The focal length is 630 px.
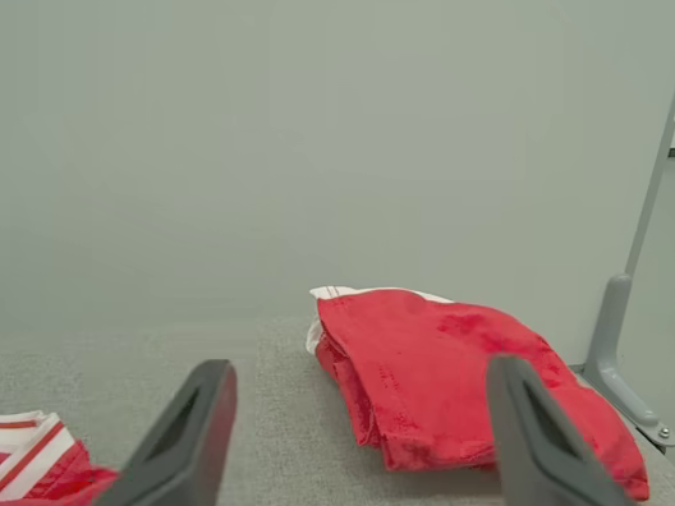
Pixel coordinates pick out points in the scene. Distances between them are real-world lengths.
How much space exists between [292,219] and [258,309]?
5.03 inches

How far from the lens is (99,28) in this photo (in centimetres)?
68.2

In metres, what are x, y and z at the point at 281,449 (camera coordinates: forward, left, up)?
(0.323, 0.029, -0.103)

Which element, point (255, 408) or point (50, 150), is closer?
point (255, 408)

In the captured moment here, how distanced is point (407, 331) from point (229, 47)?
0.476m

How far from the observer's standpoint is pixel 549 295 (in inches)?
37.44

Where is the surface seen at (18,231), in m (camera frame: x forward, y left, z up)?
(0.730, 0.365, 0.023)

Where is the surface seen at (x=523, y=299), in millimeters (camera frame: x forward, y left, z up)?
(941, -278, -71)

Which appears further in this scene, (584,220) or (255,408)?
(584,220)

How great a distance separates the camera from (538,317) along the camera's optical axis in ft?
3.138

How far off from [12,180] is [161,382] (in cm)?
44.6

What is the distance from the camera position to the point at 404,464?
0.283 meters

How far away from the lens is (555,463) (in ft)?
0.264

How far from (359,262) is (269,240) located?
12.7 centimetres

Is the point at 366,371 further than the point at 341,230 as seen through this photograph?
No

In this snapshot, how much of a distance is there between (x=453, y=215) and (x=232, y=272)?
30.4cm

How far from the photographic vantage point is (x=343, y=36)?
74.7 cm

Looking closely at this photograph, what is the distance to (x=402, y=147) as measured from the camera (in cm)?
81.1

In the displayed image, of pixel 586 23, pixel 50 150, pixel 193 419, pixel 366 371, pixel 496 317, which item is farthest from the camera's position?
pixel 586 23

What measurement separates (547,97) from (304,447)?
0.658 metres

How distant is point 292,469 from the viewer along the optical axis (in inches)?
12.11

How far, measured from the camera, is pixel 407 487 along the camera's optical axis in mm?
303

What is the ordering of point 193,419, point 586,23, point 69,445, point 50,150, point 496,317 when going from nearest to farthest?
point 193,419
point 69,445
point 496,317
point 50,150
point 586,23
